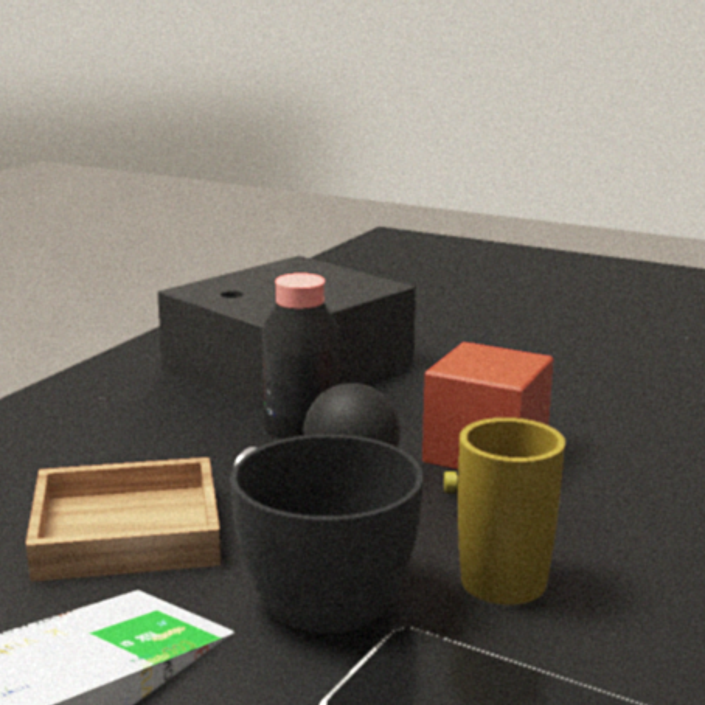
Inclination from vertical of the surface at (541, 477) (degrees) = 0
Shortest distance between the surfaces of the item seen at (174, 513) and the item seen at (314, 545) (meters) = 0.024
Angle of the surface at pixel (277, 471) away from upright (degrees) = 3
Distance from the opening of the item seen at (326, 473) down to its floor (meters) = 0.065
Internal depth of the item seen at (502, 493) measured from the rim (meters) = 0.071
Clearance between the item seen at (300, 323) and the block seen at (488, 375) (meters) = 0.068
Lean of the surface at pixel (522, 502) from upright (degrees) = 1
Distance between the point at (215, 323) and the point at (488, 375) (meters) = 0.212
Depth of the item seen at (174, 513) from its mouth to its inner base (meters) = 0.016
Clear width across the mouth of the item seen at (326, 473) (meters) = 0.084
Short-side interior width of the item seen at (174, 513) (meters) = 0.076
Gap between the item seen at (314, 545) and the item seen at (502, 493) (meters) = 0.020
